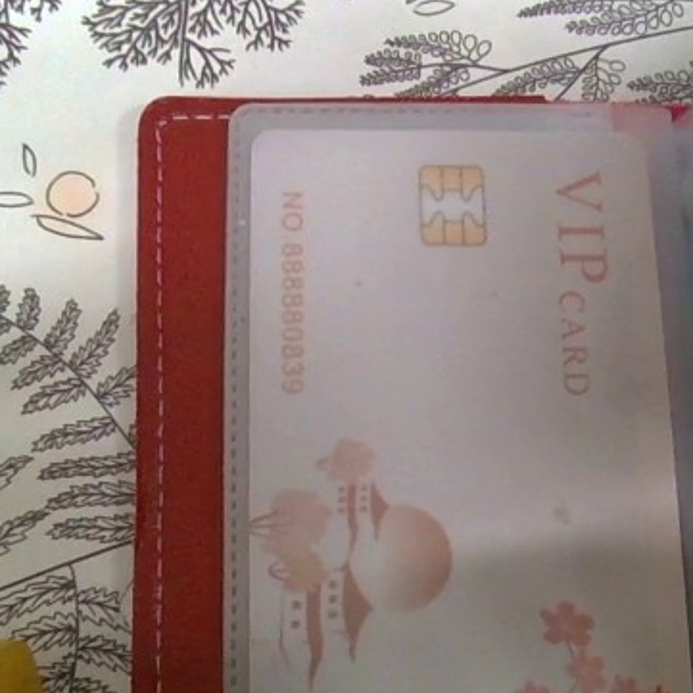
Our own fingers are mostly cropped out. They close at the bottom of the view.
The gripper tips — how far from the gold chip at (452, 206)? Answer in a sentence.
From the fingertips, the distance to the gold chip at (452, 206) comes to 6.1cm.
